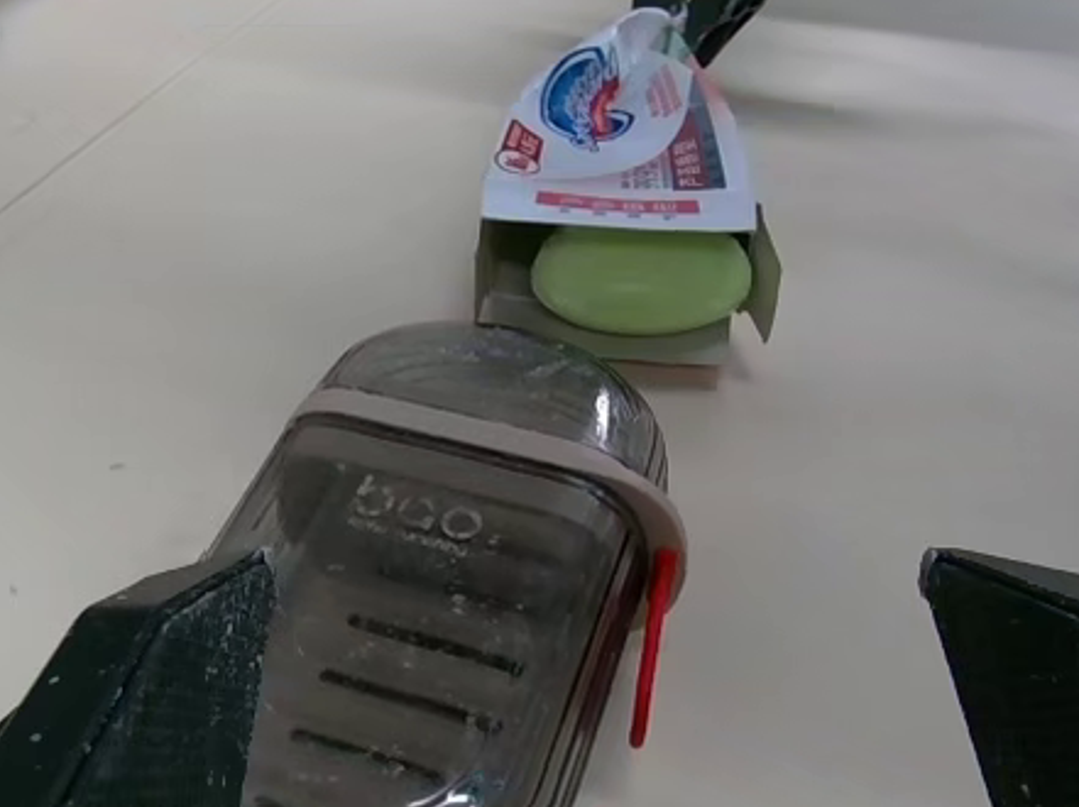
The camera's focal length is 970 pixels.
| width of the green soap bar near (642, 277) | 2.2 centimetres |
